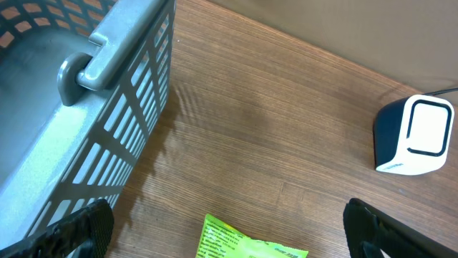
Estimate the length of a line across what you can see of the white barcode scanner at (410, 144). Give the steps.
Actual size: about 13.5 cm
Edge pixels: (406, 174), (417, 94)
Size in the image = sqrt((417 - 406)^2 + (174 - 94)^2) = 81 px
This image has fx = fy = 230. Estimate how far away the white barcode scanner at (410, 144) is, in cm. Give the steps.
Depth = focal length * actual size / size in the image = 230 * 13.5 / 81 = 38.3 cm
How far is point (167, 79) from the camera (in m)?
0.277
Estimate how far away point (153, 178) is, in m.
0.347
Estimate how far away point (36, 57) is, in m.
0.348
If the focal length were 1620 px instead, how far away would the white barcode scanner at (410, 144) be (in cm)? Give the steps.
Depth = focal length * actual size / size in the image = 1620 * 13.5 / 81 = 270.0 cm
